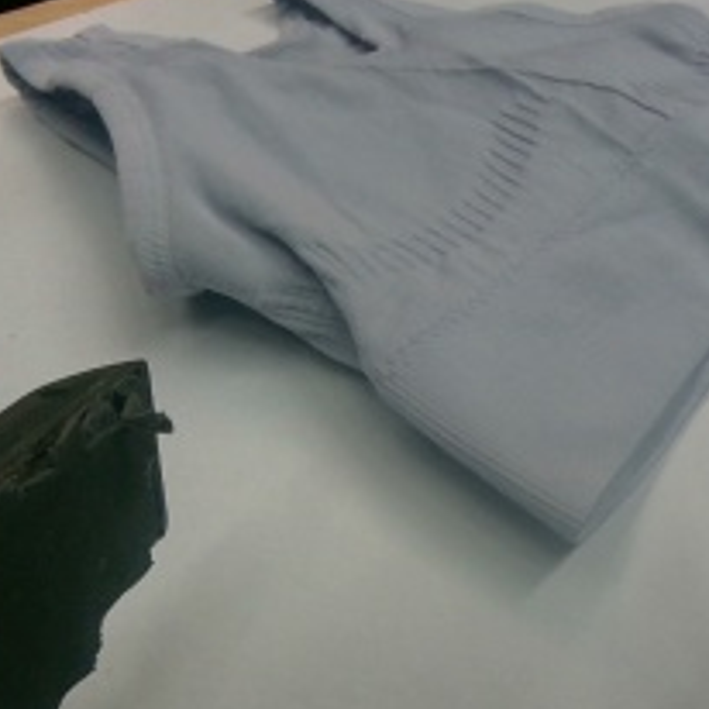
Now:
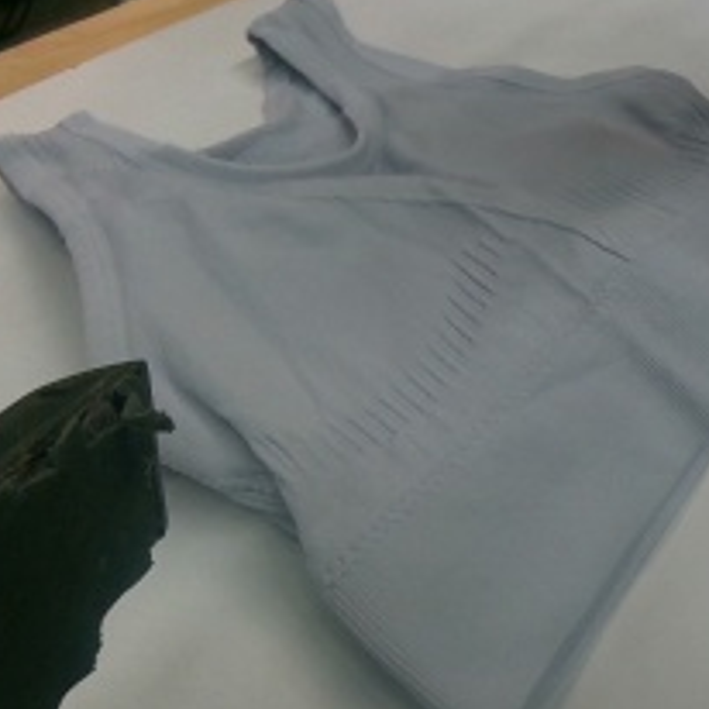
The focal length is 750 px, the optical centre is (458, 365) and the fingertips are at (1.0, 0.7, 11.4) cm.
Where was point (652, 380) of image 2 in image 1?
[701, 227]
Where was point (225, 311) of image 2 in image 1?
[262, 150]
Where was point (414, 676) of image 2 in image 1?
[488, 458]
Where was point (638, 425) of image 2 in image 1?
[690, 265]
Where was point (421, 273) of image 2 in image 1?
[461, 128]
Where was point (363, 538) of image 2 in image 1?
[422, 334]
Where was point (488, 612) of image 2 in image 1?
[557, 412]
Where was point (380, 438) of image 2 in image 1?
[431, 259]
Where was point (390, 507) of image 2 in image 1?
[448, 310]
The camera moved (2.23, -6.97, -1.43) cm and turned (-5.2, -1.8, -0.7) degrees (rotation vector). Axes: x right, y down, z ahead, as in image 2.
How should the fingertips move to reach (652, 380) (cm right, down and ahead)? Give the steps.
Match in image 1: (701, 227)
Lens distortion: small
With the camera's turn undone = (701, 227) rotated by (5.2, 1.8, 0.7) degrees = (735, 157)
Disparity in y = 157 - 380 = -223 px
Pixels from centre = 157 - 365 = -208 px
Depth = (focal length * move down - pixels from centre * move ahead) / disparity = (750 * (-6.97) - (-208) * (-1.43)) / (-223) = (-5227.5 - 297.44) / (-223) = -5524.94 / (-223) = 24.8 cm
Right of the camera = (x - centre x) * depth / focal length = (652 - 458) * 24.8 / 750 = 6.4 cm
Down from the camera = (y - centre y) * depth / focal length = (380 - 365) * 24.8 / 750 = 0.5 cm
From the fingertips = (right, down, depth) - fingertips = (6.4, 0.5, 24.8) - (1.0, 0.7, 11.4) = (5.4, -0.2, 13.4) cm
Between the fingers? no
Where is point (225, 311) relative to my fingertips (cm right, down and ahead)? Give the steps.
Match in image 1: (262, 150)
Lens distortion: small
With the camera's turn undone = (262, 150) rotated by (5.2, 1.8, 0.7) degrees = (284, 74)
Disparity in y = 74 - 311 = -237 px
Pixels from centre = 74 - 365 = -291 px
Depth = (focal length * move down - pixels from centre * move ahead) / disparity = (750 * (-6.97) - (-291) * (-1.43)) / (-237) = (-5227.5 - 416.13) / (-237) = -5643.63 / (-237) = 23.8 cm
Right of the camera = (x - centre x) * depth / focal length = (225 - 458) * 23.8 / 750 = -7.4 cm
Down from the camera = (y - centre y) * depth / focal length = (311 - 365) * 23.8 / 750 = -1.7 cm
From the fingertips = (right, down, depth) - fingertips = (-7.4, -1.7, 23.8) - (1.0, 0.7, 11.4) = (-8.4, -2.4, 12.4) cm
Between the fingers? no
